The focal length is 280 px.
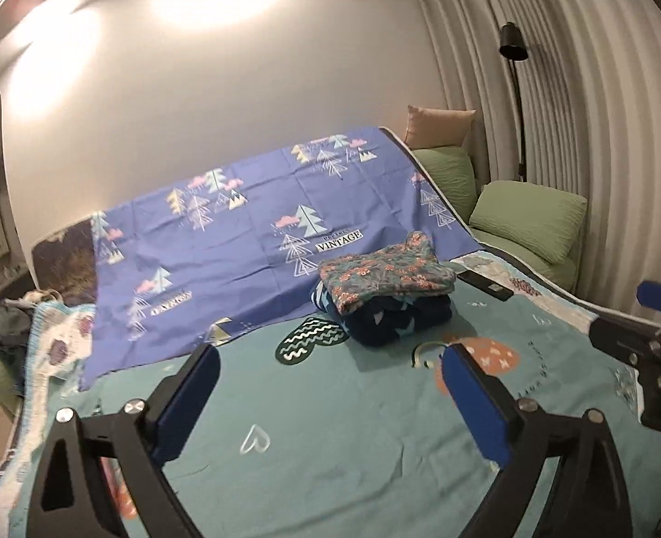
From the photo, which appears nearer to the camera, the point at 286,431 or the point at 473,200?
the point at 286,431

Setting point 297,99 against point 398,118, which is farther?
point 398,118

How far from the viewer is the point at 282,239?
92.8 cm

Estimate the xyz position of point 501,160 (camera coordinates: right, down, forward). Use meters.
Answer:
(0.868, -0.552, 1.164)

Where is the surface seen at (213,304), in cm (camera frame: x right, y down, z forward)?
(-33.5, 10.0, 75.4)

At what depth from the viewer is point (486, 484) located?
186 mm

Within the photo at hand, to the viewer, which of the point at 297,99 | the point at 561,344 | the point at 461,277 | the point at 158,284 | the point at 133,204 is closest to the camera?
the point at 561,344

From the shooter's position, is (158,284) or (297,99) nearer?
(158,284)

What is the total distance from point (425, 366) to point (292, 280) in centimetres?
49.8

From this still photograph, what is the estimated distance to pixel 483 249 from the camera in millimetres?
888

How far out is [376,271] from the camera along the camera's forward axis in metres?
0.450

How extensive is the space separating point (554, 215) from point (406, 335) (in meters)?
0.822

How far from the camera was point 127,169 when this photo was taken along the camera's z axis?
3.352 ft

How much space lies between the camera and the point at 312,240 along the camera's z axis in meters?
0.928

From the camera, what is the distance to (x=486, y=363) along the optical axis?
0.354 metres

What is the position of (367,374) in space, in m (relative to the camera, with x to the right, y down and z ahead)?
(0.054, 0.155, 0.393)

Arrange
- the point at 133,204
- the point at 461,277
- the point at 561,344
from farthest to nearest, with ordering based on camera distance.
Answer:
the point at 133,204 > the point at 461,277 > the point at 561,344

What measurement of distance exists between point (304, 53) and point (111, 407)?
1.569 m

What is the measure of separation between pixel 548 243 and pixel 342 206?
0.784 metres

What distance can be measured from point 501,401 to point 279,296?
0.703 metres

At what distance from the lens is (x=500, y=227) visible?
1.009 meters

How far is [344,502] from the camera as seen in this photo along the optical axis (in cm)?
20.8

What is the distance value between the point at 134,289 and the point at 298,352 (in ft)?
2.557
